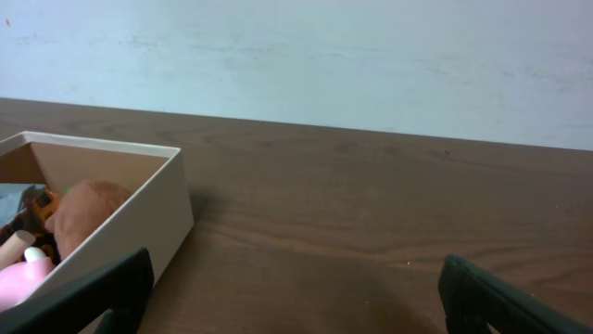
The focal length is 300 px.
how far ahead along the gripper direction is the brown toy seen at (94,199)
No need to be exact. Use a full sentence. The along-axis distance from the fingertips to the brown toy seen at (94,199) works out to 0.14m.
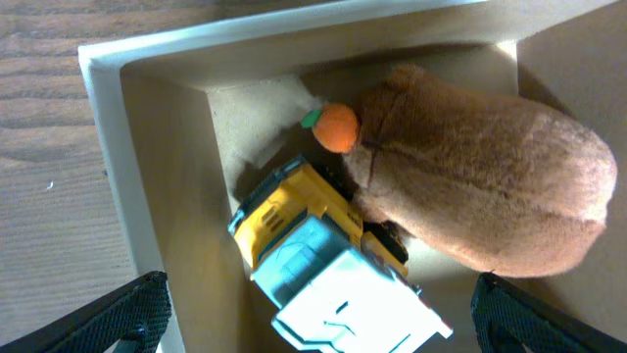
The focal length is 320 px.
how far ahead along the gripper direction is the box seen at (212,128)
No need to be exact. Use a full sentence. The along-axis distance from the fingertips to the box seen at (212,128) works out to 0.10m.
